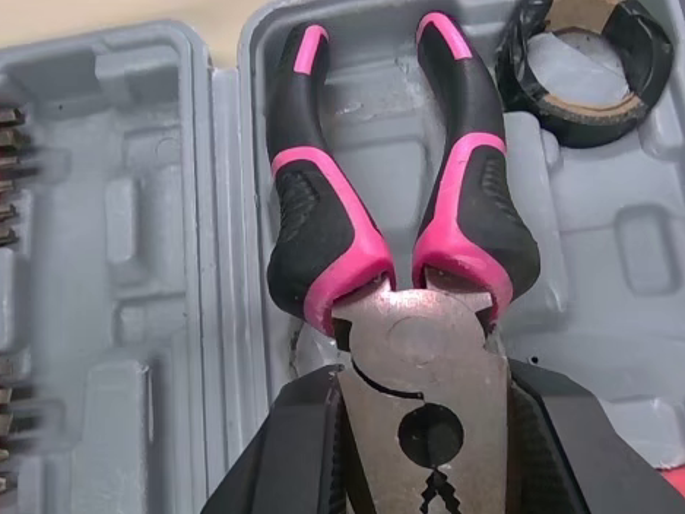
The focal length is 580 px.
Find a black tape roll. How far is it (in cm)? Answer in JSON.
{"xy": [593, 9], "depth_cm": 15.5}
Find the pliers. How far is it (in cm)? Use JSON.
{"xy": [424, 389], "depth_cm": 8.3}
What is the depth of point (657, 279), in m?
0.141
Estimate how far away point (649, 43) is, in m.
0.149
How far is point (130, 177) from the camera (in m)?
0.163
